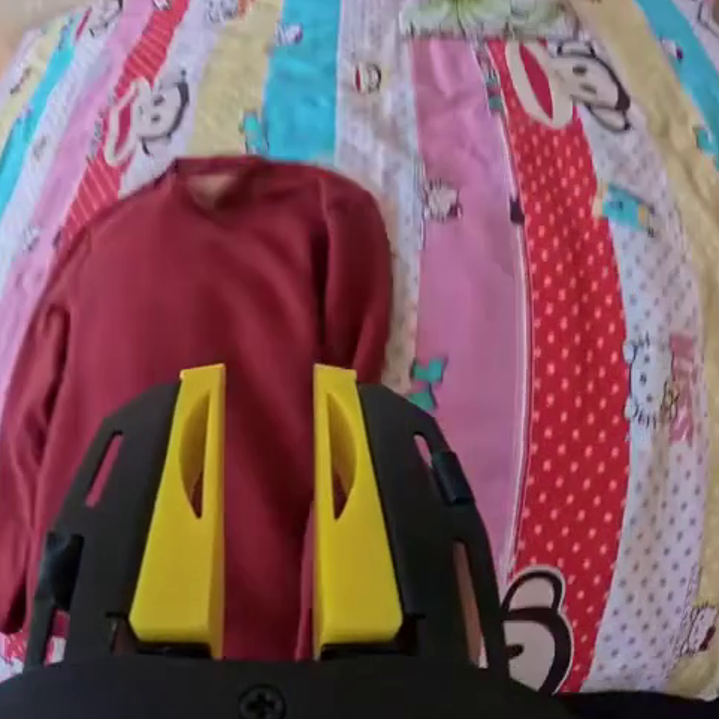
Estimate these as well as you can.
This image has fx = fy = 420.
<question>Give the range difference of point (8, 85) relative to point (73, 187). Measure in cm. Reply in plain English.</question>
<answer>Point (8, 85) sits deeper in the scene than point (73, 187), by 16.4 cm.</answer>
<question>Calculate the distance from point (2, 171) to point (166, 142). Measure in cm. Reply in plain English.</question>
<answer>As the crow flies, point (2, 171) to point (166, 142) is 46.4 cm.</answer>
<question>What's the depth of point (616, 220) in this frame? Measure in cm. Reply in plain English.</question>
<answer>From where the picture was taken, point (616, 220) is about 41.3 cm away.</answer>
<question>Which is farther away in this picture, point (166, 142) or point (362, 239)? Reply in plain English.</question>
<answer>Between point (166, 142) and point (362, 239), the greater distance from the camera belongs to point (166, 142).</answer>
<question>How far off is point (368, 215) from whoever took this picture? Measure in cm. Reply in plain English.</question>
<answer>From where the picture was taken, point (368, 215) is about 43.7 cm away.</answer>
